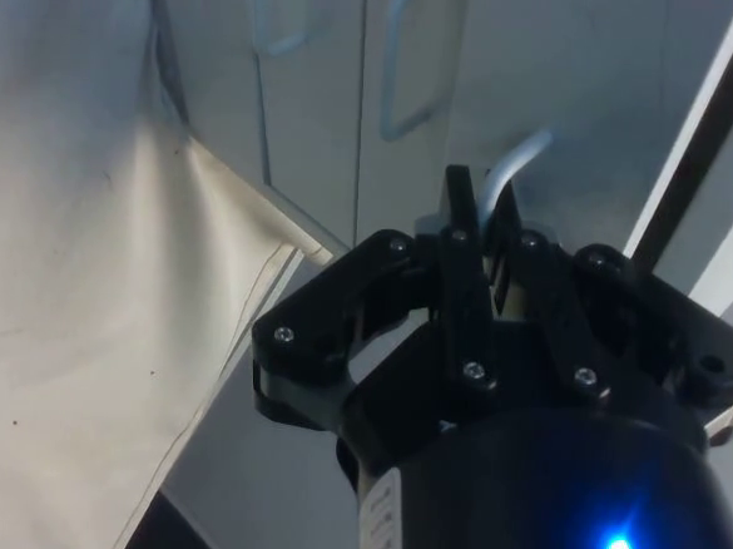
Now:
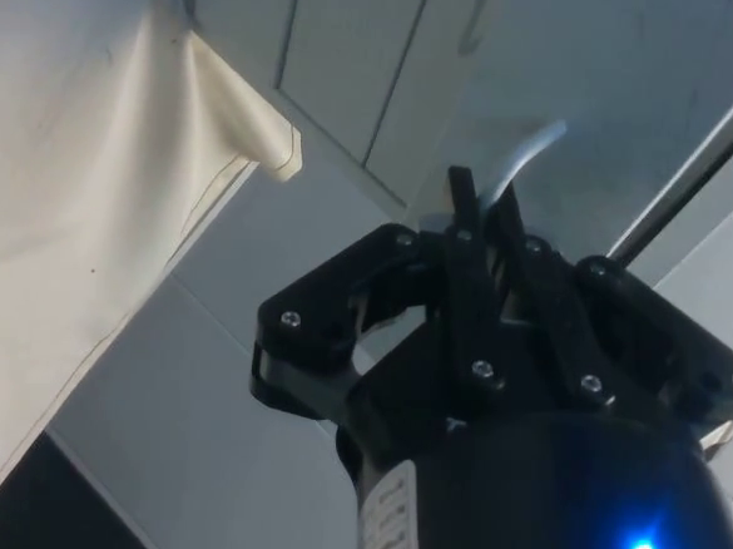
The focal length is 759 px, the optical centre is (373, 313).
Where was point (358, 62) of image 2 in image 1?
[324, 151]
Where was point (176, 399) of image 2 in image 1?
[295, 474]
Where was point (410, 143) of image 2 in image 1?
[386, 226]
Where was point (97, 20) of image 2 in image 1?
[90, 146]
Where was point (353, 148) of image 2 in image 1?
[342, 235]
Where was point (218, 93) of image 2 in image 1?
[239, 190]
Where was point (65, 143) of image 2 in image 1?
[88, 262]
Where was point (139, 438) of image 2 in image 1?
[265, 514]
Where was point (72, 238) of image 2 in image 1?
[121, 346]
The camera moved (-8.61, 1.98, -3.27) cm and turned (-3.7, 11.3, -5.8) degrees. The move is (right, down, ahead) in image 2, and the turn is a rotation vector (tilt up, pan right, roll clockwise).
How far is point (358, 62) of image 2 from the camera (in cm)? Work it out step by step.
Same point in image 1: (324, 151)
Lens distortion: small
With the camera's turn undone = (324, 151) rotated by (3.7, -11.3, 5.8) degrees = (188, 81)
Disparity in x = 188 − 358 = -170 px
Pixels from centre = 188 − 373 = -185 px
Depth = (focal length × move right − pixels from centre × move ahead) / disparity = (759 × (-8.61) − (-185) × (-3.27)) / (-170) = (-6534.99 − 604.95) / (-170) = -7139.94 / (-170) = 42.0 cm
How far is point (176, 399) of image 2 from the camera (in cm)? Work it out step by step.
Same point in image 1: (295, 474)
Lens distortion: small
With the camera's turn undone = (295, 474) rotated by (3.7, -11.3, 5.8) degrees = (126, 412)
Disparity in x = 126 − 176 = -50 px
Pixels from centre = 126 − 373 = -247 px
Depth = (focal length × move right − pixels from centre × move ahead) / disparity = (759 × (-8.61) − (-247) × (-3.27)) / (-50) = (-6534.99 − 807.69) / (-50) = -7342.68 / (-50) = 146.9 cm
